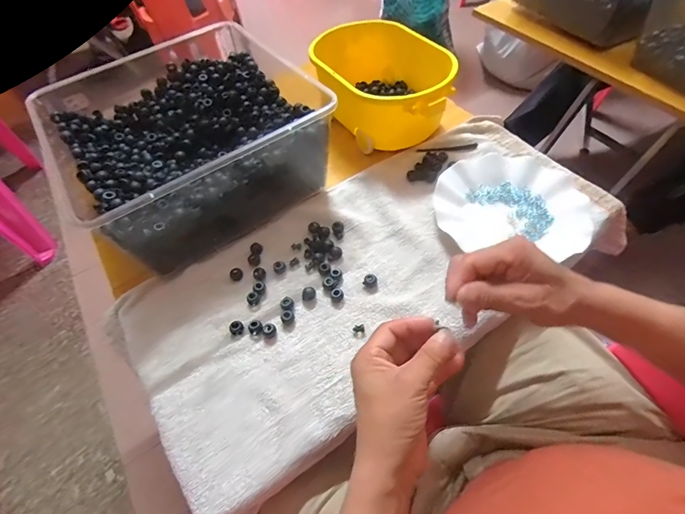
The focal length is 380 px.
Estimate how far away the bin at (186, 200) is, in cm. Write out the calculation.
Opposite edges: (62, 198), (336, 96)
True span ≈ 38.8 cm
Span in pixels = √((336 - 62)² + (198 - 96)²) = 292 px
Depth = focal length · true span / span in pixels = 380 · 38.8 / 292 = 50.5 cm
